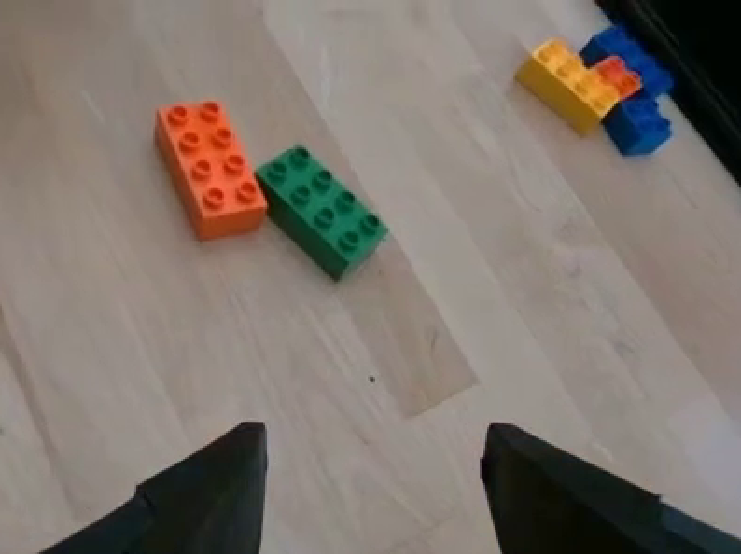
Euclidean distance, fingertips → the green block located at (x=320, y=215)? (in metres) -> 0.189 metres
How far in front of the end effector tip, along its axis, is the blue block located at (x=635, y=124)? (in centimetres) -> 32.8 centimetres
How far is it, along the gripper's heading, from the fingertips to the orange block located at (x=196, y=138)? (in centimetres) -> 19.9 centimetres
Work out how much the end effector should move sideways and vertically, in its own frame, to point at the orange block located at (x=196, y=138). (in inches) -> left: 2.8 inches and up: 1.7 inches
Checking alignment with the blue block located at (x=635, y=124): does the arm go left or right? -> right
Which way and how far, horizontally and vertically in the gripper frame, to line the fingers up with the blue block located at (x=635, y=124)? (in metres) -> right: 0.195 metres and up: 0.049 metres
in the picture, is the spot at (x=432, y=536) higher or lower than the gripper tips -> lower
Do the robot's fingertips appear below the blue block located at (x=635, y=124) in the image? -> yes
